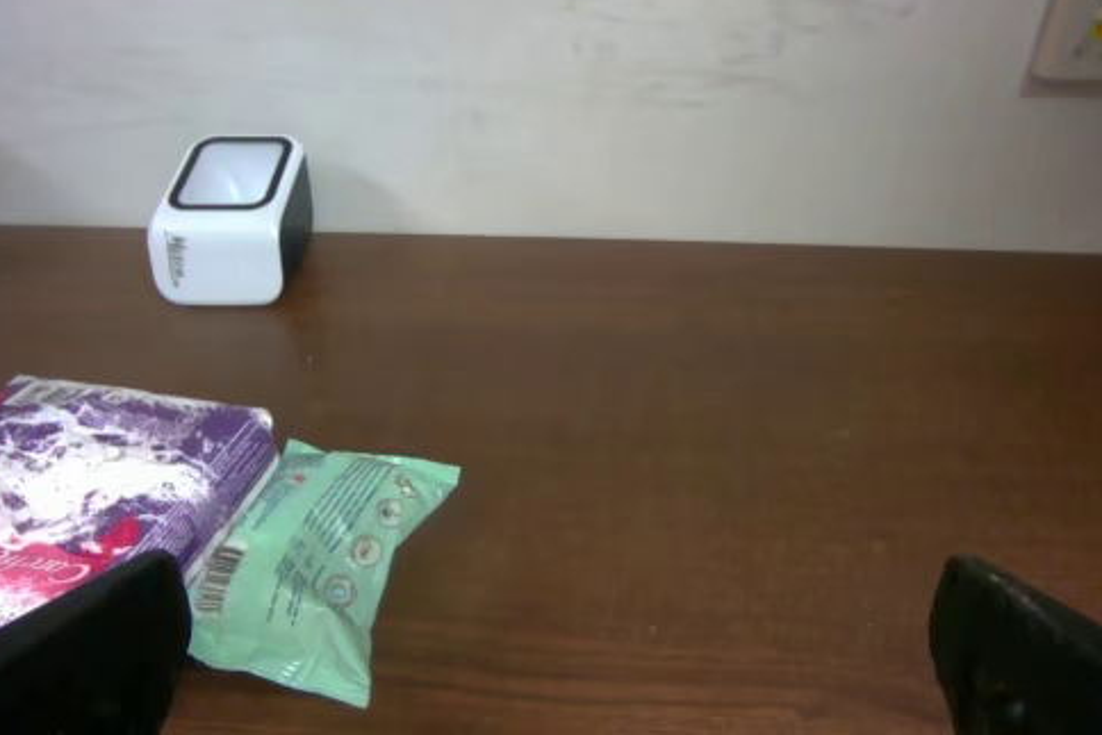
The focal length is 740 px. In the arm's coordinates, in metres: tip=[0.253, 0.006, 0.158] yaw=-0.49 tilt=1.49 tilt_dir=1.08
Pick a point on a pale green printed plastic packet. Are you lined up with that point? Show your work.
Pale green printed plastic packet: pixel (292, 579)
Where the gripper would land if it went straight down: below the image
Offset right in the image: about -0.091 m
Offset up in the image: about 0.116 m
Image right, in the arm's axes = (cos(yaw), sin(yaw)) = (cos(-0.49), sin(-0.49)) = (0.882, -0.471)
Image up, in the arm's axes = (-sin(yaw), cos(yaw)) = (0.471, 0.882)
Move = offset right * image right + offset up * image up = -0.091 * (0.882, -0.471) + 0.116 * (0.471, 0.882) = (-0.026, 0.145) m
New position = tip + move = (0.253, 0.006) + (-0.026, 0.145) = (0.227, 0.151) m
Distance to move = sqrt((-0.026)^2 + 0.145^2) = 0.147 m
Lined up (within 0.02 m)? 0.147 >= 0.02, so no
